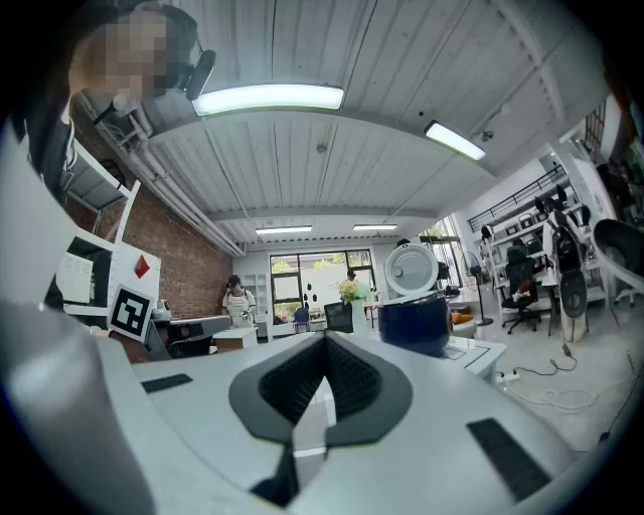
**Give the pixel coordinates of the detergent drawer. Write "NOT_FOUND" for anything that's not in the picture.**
NOT_FOUND

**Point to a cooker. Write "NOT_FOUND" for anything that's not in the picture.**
(415, 324)

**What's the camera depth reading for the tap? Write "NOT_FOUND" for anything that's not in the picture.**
NOT_FOUND

